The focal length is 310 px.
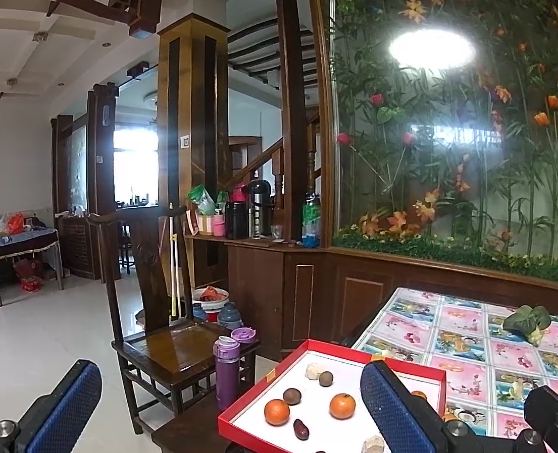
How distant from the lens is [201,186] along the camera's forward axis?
2161mm

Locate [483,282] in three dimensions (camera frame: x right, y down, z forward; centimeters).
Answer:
(108.0, 24.1, 135.3)

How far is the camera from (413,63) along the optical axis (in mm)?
1512

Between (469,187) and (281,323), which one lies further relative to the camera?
(281,323)

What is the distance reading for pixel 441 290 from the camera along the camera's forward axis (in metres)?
1.473

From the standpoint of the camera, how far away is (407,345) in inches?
23.46

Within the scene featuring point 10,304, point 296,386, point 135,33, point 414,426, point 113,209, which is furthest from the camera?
point 113,209

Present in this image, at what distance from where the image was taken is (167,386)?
815mm

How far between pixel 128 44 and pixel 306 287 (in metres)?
3.105

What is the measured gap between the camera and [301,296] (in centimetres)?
183.5

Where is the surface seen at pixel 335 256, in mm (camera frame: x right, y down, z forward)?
(328, 168, 1794)

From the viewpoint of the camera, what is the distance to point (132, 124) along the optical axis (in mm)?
4670

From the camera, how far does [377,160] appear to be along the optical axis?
5.580 feet

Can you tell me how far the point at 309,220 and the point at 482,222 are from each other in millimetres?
1004

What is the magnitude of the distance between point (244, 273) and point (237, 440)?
1650 millimetres

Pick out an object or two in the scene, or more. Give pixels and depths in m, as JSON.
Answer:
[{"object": "purple bottle", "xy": [227, 374], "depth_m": 0.712}]

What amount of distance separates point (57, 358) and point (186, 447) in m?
1.677

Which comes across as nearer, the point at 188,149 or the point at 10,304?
the point at 188,149
